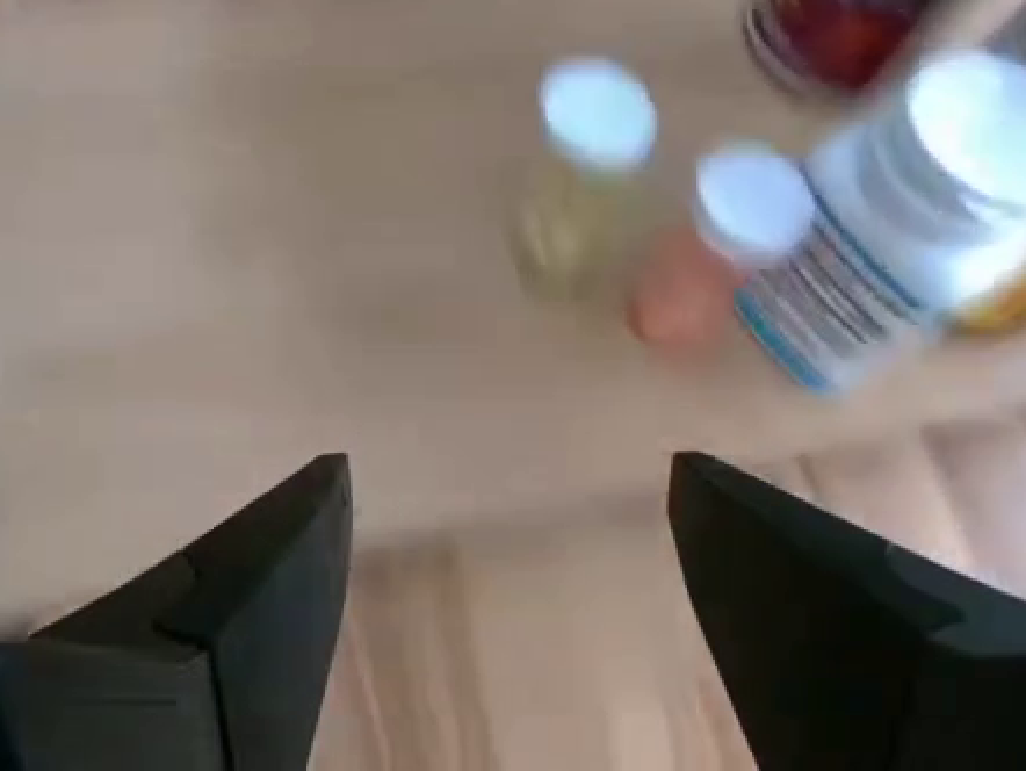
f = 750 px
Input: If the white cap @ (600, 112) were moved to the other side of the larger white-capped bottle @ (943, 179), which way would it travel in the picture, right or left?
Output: right
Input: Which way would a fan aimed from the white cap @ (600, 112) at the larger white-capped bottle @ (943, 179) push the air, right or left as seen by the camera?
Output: right
